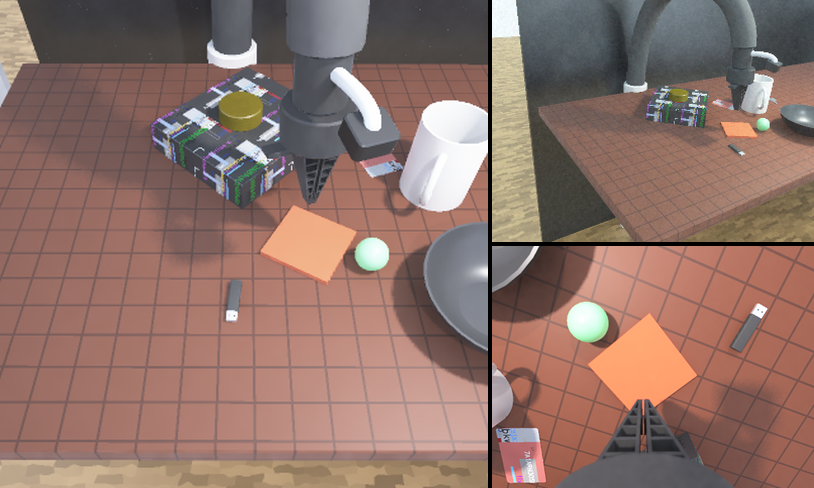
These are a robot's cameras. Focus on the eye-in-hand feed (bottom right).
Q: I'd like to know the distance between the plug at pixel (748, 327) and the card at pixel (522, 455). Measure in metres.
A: Roughly 0.326 metres.
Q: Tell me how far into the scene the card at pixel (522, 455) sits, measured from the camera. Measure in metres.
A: Roughly 0.232 metres.
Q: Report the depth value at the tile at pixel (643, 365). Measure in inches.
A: Roughly 8.1 inches.
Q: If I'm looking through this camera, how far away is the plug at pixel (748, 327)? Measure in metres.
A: Roughly 0.201 metres.
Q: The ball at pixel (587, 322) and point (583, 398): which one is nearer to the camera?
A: The ball at pixel (587, 322).
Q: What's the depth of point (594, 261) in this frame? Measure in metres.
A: Roughly 0.180 metres.
